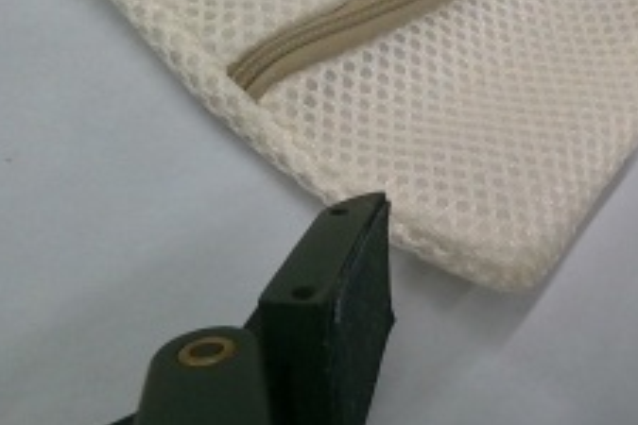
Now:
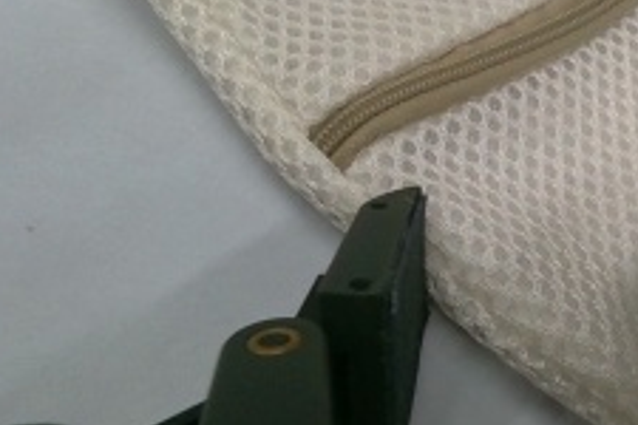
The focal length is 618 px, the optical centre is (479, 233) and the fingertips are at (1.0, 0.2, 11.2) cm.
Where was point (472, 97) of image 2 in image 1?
[363, 42]
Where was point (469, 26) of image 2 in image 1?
out of view
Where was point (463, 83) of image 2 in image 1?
[355, 30]
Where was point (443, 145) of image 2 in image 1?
[340, 82]
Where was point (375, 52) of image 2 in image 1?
[280, 5]
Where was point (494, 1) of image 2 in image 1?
out of view
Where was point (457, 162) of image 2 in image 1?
[352, 95]
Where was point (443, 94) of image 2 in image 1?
[339, 39]
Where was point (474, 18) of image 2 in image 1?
out of view
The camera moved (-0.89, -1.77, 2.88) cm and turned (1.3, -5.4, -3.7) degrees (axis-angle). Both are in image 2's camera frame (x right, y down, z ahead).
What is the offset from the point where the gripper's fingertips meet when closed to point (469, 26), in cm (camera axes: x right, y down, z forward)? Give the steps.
In image 1: out of view, so can't triangulate
Depth ~ 12.4 cm
Right of the camera = (x - centre x) * depth / focal length = (469 - 479) * 12.4 / 618 = -0.2 cm
Down from the camera = (y - centre y) * depth / focal length = (26 - 233) * 12.4 / 618 = -4.2 cm
From the fingertips = (right, down, depth) - fingertips = (-0.2, -4.2, 12.4) - (1.0, 0.2, 11.2) = (-1.2, -4.4, 1.2) cm
Between the fingers? no
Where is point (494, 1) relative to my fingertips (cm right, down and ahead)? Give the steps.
In image 1: out of view, so can't triangulate
Depth ~ 12.8 cm
Right of the camera = (x - centre x) * depth / focal length = (494 - 479) * 12.8 / 618 = 0.3 cm
Down from the camera = (y - centre y) * depth / focal length = (1 - 233) * 12.8 / 618 = -4.8 cm
From the fingertips = (right, down, depth) - fingertips = (0.3, -4.8, 12.8) - (1.0, 0.2, 11.2) = (-0.7, -5.0, 1.6) cm
Between the fingers? no
